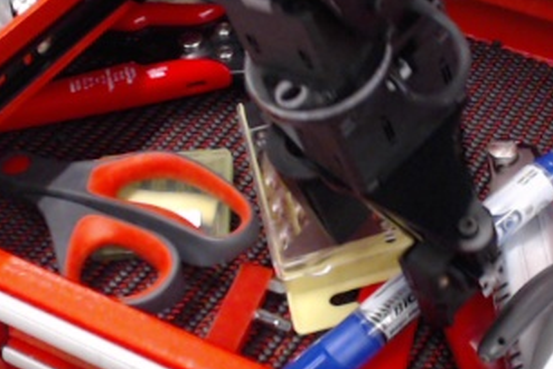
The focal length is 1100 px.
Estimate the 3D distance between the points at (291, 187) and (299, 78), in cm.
9.4
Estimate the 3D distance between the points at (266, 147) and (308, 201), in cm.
3.1
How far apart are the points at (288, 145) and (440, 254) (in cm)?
6.7
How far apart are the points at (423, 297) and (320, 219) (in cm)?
6.6
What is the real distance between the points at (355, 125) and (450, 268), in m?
0.055
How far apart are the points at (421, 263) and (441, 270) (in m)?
0.007
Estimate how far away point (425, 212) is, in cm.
30.9
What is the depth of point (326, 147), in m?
0.303
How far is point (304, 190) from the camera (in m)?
0.369
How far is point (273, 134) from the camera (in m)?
0.351
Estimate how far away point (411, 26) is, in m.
0.288
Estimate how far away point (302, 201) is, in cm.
37.6
